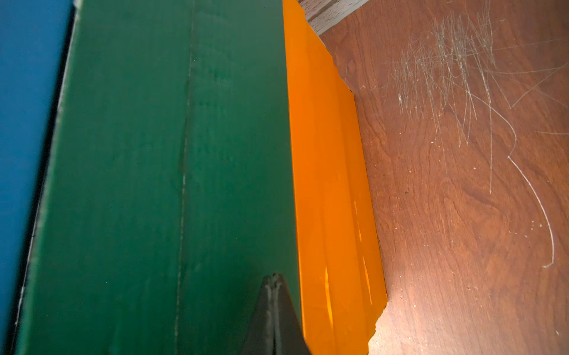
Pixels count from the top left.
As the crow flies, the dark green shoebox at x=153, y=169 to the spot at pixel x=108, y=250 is 27mm.
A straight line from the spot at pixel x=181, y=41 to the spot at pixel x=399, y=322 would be 385mm long.
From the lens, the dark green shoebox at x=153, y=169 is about 73mm away.
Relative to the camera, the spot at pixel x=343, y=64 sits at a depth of 391mm.
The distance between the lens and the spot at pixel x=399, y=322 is 282mm.
